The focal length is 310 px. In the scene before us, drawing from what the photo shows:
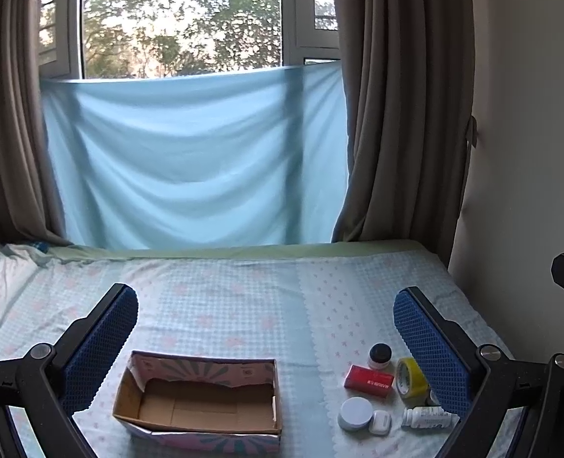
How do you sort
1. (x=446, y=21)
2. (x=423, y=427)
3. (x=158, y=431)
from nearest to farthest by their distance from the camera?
(x=158, y=431) < (x=423, y=427) < (x=446, y=21)

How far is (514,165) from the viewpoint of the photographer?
0.74 m

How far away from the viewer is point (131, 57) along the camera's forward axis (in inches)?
37.52

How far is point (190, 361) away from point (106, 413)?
0.821 feet

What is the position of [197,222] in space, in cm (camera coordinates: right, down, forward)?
(-36.0, -2.4, 126.7)

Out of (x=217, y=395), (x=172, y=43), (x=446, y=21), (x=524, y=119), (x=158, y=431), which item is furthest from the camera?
(x=172, y=43)

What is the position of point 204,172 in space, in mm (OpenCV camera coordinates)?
(-307, -222, 1166)

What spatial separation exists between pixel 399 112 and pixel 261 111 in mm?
498

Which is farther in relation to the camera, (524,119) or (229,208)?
(229,208)

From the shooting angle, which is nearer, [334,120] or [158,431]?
[158,431]

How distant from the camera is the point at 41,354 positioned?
62mm

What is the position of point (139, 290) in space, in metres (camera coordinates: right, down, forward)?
(-0.444, 0.202, 0.878)

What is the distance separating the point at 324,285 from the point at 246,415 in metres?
0.47

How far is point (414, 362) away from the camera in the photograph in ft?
1.83

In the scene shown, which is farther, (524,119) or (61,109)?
(61,109)

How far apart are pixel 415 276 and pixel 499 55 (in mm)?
798

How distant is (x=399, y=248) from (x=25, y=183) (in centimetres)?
145.6

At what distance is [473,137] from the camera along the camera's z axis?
890 millimetres

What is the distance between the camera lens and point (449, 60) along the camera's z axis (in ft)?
2.70

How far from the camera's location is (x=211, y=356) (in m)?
0.69

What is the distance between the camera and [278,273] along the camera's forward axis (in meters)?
0.97

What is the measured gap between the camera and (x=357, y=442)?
49.3 centimetres

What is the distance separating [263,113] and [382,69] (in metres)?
0.47
